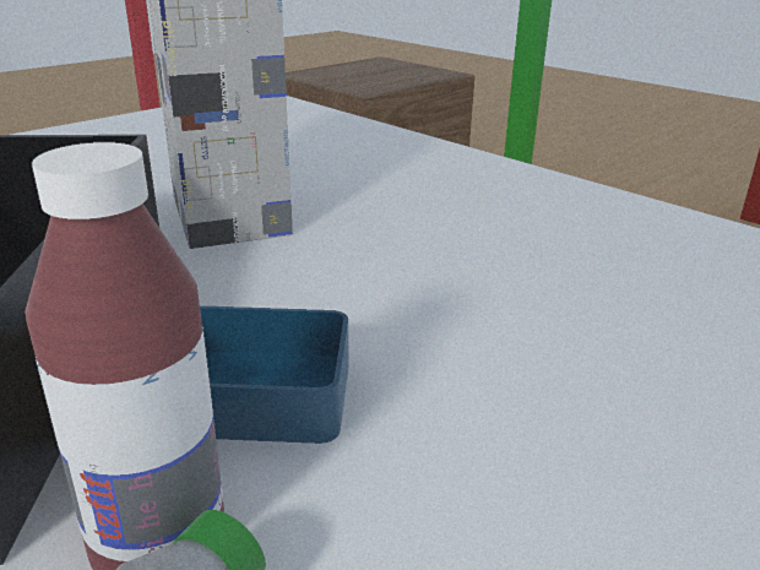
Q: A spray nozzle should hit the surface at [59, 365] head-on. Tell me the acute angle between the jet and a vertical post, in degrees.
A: 90
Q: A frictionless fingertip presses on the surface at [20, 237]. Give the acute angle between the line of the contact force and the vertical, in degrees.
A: 90
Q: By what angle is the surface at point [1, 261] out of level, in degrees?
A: 0
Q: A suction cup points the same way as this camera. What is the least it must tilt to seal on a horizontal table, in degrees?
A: 62
